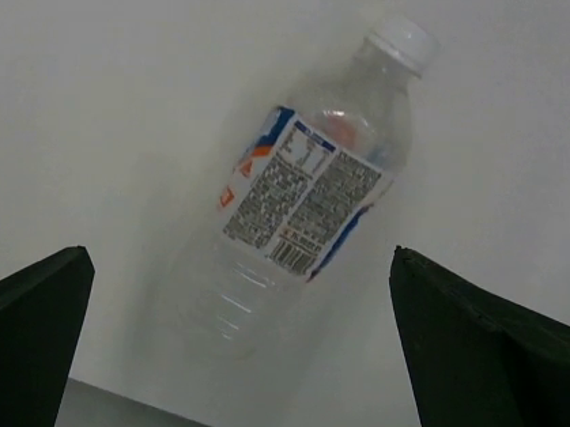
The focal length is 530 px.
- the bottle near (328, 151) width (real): 63 mm.
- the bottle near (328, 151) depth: 236 mm.
